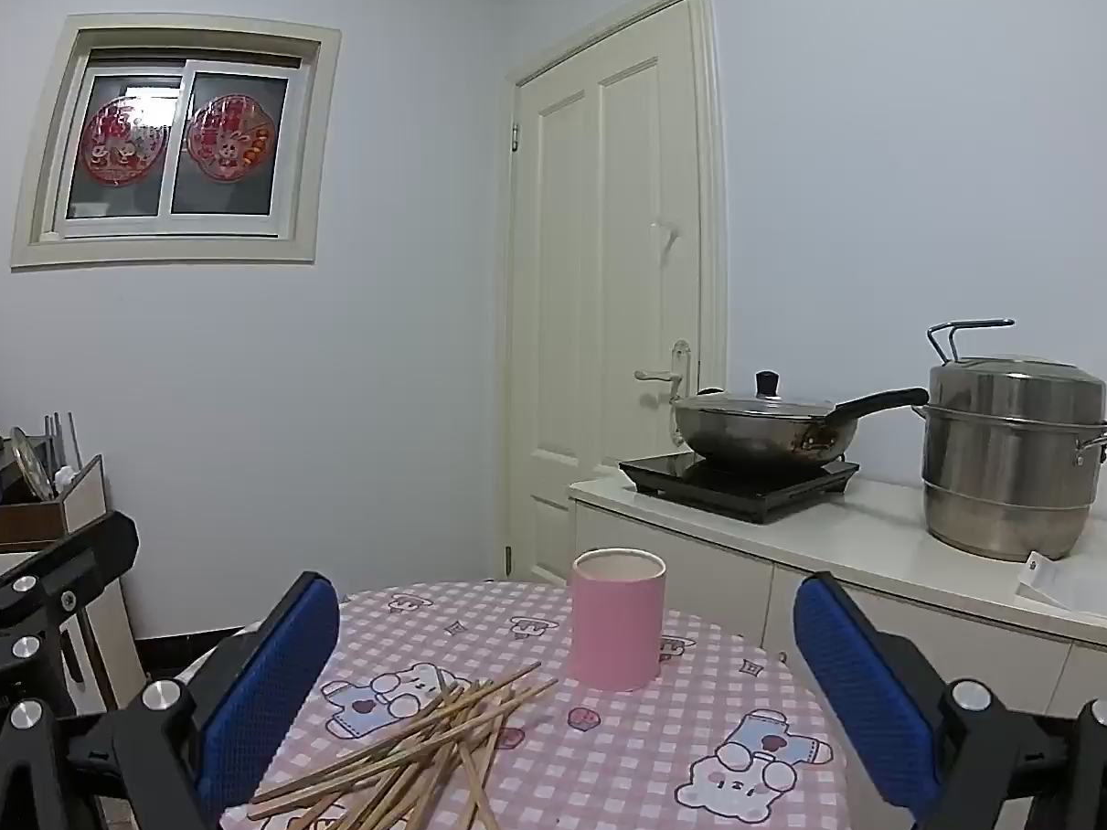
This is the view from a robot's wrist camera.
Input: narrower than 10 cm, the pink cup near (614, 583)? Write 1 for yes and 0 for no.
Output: 1
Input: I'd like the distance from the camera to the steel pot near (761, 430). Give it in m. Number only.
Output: 0.78
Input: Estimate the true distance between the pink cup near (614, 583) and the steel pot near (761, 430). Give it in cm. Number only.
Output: 44
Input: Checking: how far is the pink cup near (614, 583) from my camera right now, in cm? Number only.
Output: 44
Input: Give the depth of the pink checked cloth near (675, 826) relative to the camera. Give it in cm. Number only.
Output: 28
